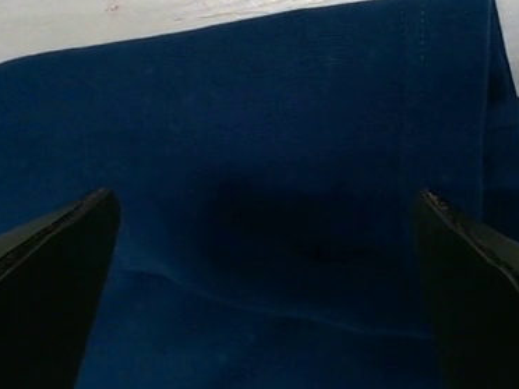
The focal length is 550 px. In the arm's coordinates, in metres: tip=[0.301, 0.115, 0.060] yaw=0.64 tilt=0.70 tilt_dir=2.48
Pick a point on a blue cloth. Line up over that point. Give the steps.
Blue cloth: at (265, 148)
Going straight down, the gripper lands at: (295, 164)
Error right in the picture: about -0.011 m
Error up in the picture: about 0.006 m
Picture right, in the arm's axes = (cos(yaw), sin(yaw)) = (cos(0.64), sin(0.64)) = (0.802, 0.597)
Picture up, in the arm's axes = (-sin(yaw), cos(yaw)) = (-0.597, 0.802)
Move = error right * picture right + error up * picture up = -0.011 * (0.802, 0.597) + 0.006 * (-0.597, 0.802) = (-0.012, -0.002) m
Target = tip + move = (0.301, 0.115) + (-0.012, -0.002) = (0.289, 0.113) m
Distance to move = sqrt((-0.012)^2 + (-0.002)^2) = 0.012 m
Lined up to begin with (within 0.02 m)? 0.012 < 0.02, so yes
